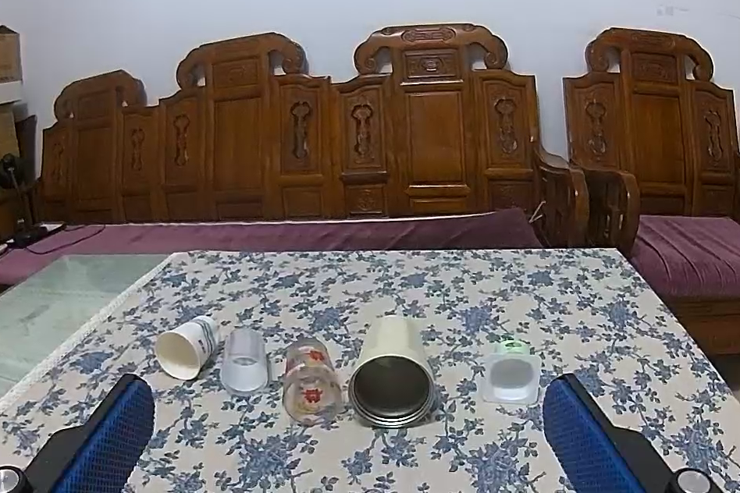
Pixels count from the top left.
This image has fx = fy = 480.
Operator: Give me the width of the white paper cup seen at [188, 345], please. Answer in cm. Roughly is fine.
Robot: Roughly 6 cm
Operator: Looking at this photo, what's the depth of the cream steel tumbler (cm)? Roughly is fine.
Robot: Roughly 51 cm
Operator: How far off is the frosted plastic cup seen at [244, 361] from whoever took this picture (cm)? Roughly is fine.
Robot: Roughly 59 cm
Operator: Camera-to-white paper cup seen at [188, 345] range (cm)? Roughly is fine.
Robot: Roughly 59 cm
